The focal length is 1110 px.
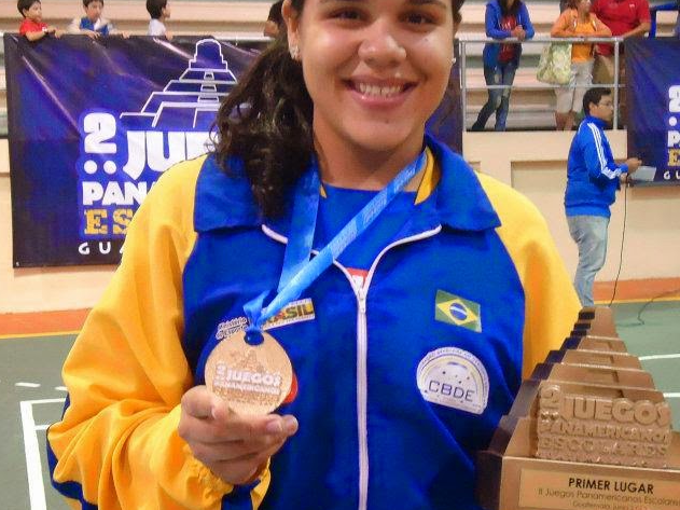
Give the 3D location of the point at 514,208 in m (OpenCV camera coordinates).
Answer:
(0.26, -0.07, 1.64)

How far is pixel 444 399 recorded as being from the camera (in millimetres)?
1478

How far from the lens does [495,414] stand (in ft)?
5.08

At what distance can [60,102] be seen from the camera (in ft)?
34.8

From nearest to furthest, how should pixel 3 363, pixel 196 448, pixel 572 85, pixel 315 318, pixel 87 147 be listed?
1. pixel 196 448
2. pixel 315 318
3. pixel 3 363
4. pixel 87 147
5. pixel 572 85

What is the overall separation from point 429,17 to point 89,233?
31.4 ft

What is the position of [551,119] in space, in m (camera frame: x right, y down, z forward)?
(2.60, -1.67, 13.59)

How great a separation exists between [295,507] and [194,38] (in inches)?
388

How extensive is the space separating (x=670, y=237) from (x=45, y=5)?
839 cm

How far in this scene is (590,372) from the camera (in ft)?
4.95

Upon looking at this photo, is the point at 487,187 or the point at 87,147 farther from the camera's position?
the point at 87,147

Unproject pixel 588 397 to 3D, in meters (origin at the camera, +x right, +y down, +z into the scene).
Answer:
(0.34, 0.19, 1.49)

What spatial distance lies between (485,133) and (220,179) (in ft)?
35.6

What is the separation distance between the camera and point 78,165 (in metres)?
10.6

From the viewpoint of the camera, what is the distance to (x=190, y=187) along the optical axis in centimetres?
158

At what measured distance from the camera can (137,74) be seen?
10.8 meters

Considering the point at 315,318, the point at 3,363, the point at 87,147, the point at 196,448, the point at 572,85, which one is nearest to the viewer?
the point at 196,448

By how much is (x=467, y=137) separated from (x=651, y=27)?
4.66m

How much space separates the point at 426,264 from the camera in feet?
5.00

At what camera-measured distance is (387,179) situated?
1625 millimetres

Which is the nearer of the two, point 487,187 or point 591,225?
point 487,187

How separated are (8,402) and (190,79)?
4683mm

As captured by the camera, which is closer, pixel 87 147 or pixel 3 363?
pixel 3 363
